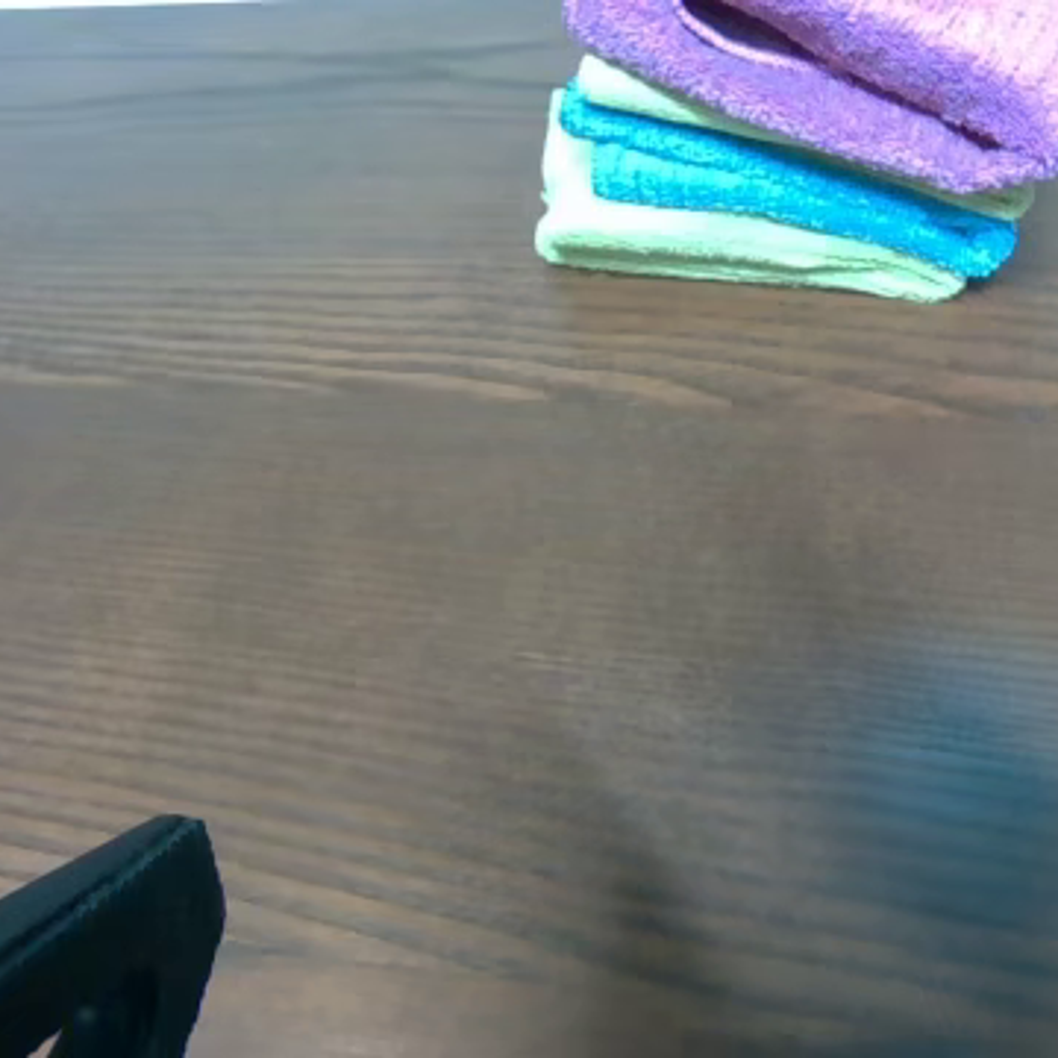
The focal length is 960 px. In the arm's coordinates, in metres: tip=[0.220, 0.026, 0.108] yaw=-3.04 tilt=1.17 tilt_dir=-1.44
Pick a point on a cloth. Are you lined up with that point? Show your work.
Cloth: pixel (674, 166)
Spot straight below the gripper: below the picture
Offset right in the picture ~ 0.005 m
Offset up in the picture ~ 0.265 m
Picture right, in the arm's axes = (cos(yaw), sin(yaw)) = (cos(-3.04), sin(-3.04)) = (-0.995, -0.101)
Picture up, in the arm's axes = (-sin(yaw), cos(yaw)) = (0.101, -0.995)
Move = offset right * picture right + offset up * picture up = 0.005 * (-0.995, -0.101) + 0.265 * (0.101, -0.995) = (0.022, -0.264) m
Goal = tip + move = (0.220, 0.026) + (0.022, -0.264) = (0.242, -0.238) m
Distance to move = sqrt(0.022**2 + (-0.264)**2) = 0.265 m
Lined up (within 0.02 m)? 0.265 >= 0.02, so no
